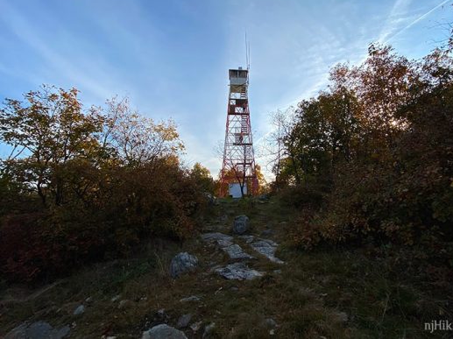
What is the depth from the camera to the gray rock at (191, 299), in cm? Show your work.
Edges: (179, 300), (201, 298)
Real span parallel to the image plane ≈ 32.3 cm
Apparent span = sqrt((201 - 179)^2 + (300 - 298)^2) = 22 px
Focal length ≈ 260 px
Depth = focal length * real span / apparent span = 260 * 32.3 / 22 = 381.7 cm
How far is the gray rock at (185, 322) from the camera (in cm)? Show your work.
Edges: (176, 326), (191, 315)
Real span parallel to the image plane ≈ 25.1 cm
Apparent span = sqrt((191 - 176)^2 + (326 - 315)^2) = 19 px
Depth = focal length * real span / apparent span = 260 * 25.1 / 19 = 343.5 cm
